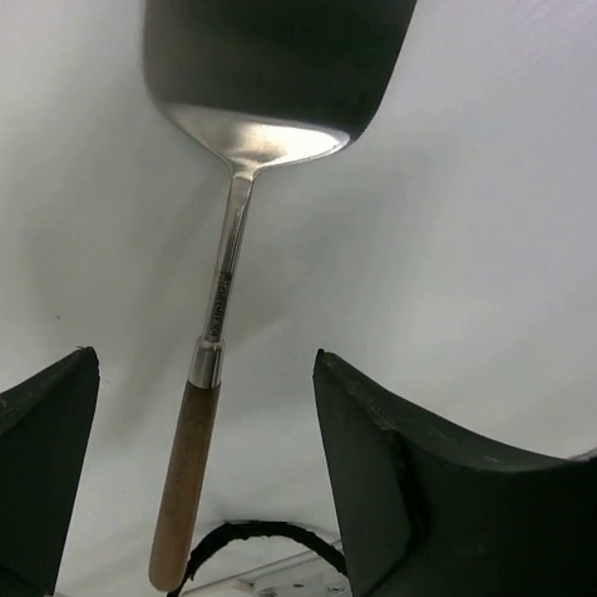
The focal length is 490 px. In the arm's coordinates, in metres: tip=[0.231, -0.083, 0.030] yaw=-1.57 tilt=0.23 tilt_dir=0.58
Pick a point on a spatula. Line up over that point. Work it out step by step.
Spatula: at (220, 282)
Going straight down, the gripper lands at: (213, 322)
Gap right in the picture: about 0.002 m
Gap up in the picture: about 0.013 m
Picture right, in the arm's axes = (cos(yaw), sin(yaw)) = (cos(-1.57), sin(-1.57)) = (0.001, -1.000)
Picture up, in the arm's axes = (-sin(yaw), cos(yaw)) = (1.000, 0.001)
Move = gap right * picture right + gap up * picture up = 0.002 * (0.001, -1.000) + 0.013 * (1.000, 0.001) = (0.013, -0.002) m
Goal = tip + move = (0.231, -0.083) + (0.013, -0.002) = (0.244, -0.085) m
Length of the move = sqrt(0.013^2 + (-0.002)^2) = 0.013 m
Already lined up (within 0.02 m)? 0.013 < 0.02, so yes
